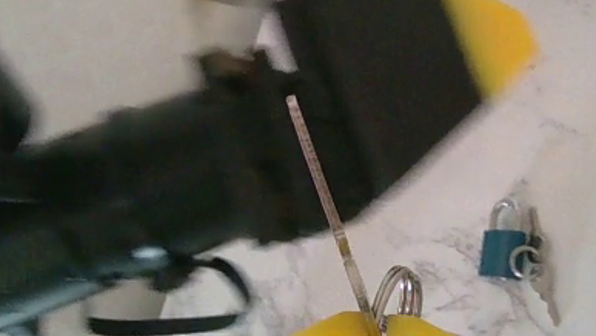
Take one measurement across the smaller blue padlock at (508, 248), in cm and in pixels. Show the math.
True size ≈ 4.1 cm
Endpoints: (504, 278), (517, 202)
Size in pixels = √((517 - 504)² + (278 - 202)²) = 77 px
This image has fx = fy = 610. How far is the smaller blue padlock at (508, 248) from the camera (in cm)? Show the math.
Depth = focal length · true size / size in pixels = 610 · 4.1 / 77 = 32.5 cm
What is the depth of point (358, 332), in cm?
8.4
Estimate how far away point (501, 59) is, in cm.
15.6
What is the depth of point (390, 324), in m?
0.086
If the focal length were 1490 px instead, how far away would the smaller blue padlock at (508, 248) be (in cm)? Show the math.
Depth = focal length · true size / size in pixels = 1490 · 4.1 / 77 = 79.3 cm
